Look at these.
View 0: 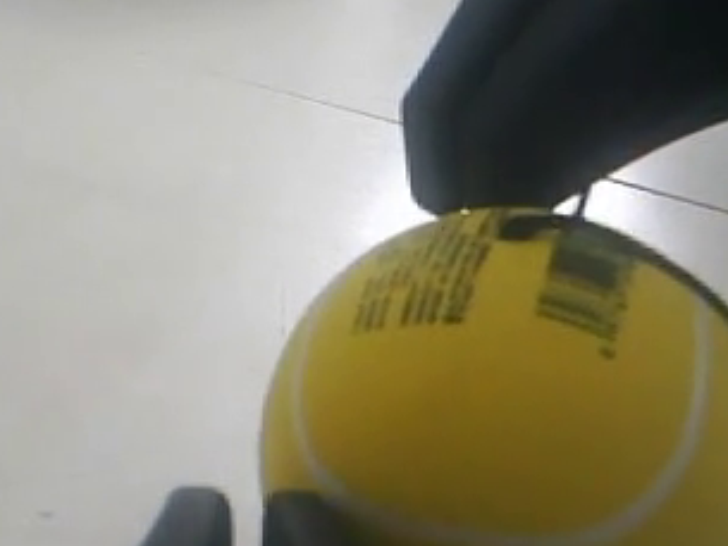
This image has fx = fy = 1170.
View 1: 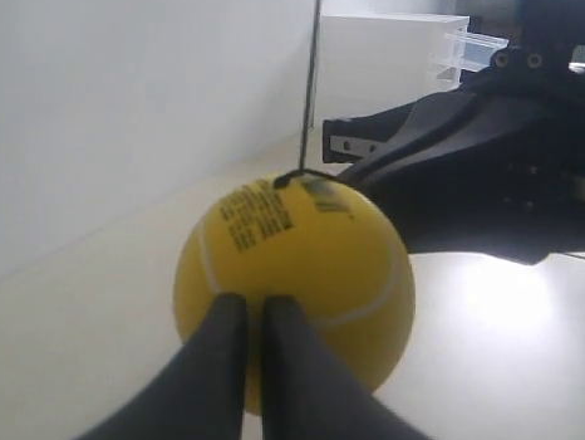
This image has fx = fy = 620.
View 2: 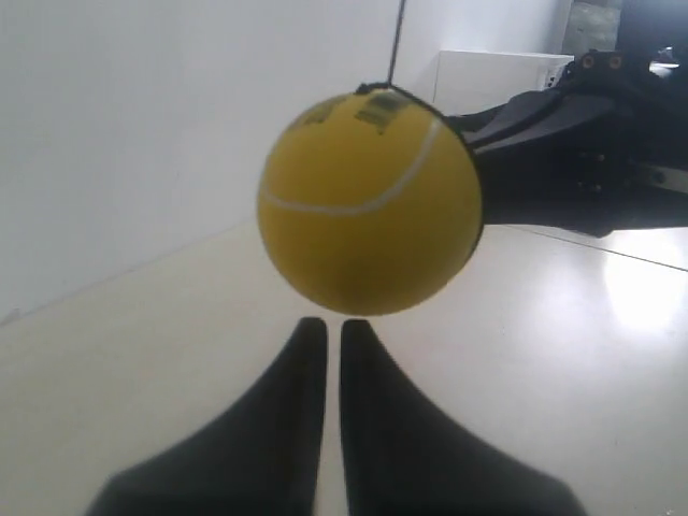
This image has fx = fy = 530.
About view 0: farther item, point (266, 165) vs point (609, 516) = Point (266, 165).
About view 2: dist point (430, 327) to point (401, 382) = 45.4 cm.
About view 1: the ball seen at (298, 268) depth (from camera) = 12.4 cm.
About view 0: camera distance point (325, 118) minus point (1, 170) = 16.6 cm.
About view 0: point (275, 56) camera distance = 89.4 cm.
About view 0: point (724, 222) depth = 76.7 cm.
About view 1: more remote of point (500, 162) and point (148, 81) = Point (148, 81).
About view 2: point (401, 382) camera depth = 8.7 cm.
